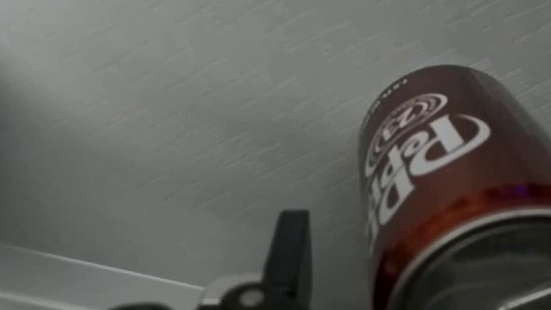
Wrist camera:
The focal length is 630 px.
The dark red Dr Pepper can at pixel (481,189) appears at a camera distance of 0.121 m.
The point at (194,166) appears at a camera distance of 0.224 m.
The point at (531,8) appears at a camera distance of 0.193 m.
The point at (23,201) appears at a camera distance of 0.235 m.
The point at (97,126) appears at a camera distance of 0.222 m.
The point at (293,275) appears at a camera distance of 0.125 m.
From where the picture was taken, the point at (325,303) is about 0.240 m away.
